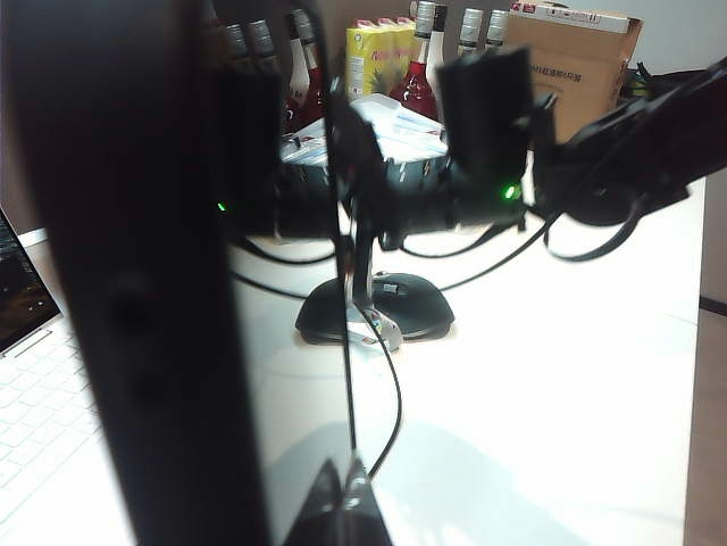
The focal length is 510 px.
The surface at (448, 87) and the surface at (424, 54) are 26 inches apart.
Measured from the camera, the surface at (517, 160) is 13 inches away.
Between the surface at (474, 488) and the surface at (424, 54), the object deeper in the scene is the surface at (424, 54).
